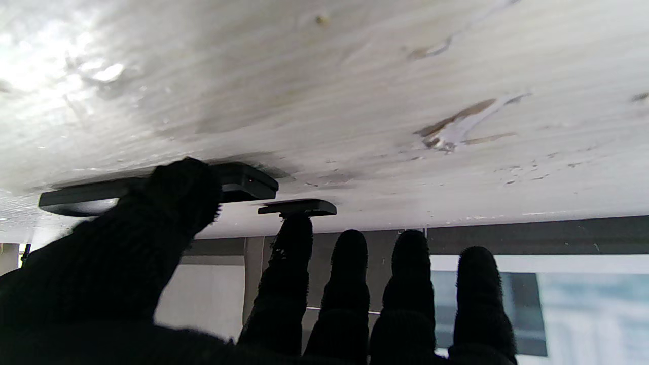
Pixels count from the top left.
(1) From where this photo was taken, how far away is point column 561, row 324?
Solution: ~16.7 inches
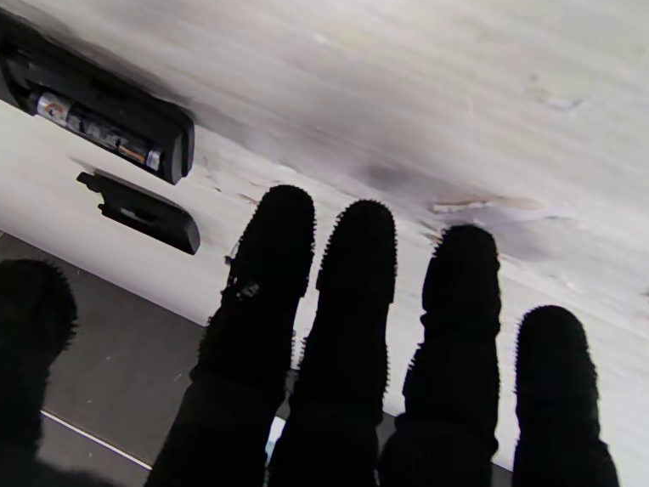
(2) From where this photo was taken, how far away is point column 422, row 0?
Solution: ~3.1 inches
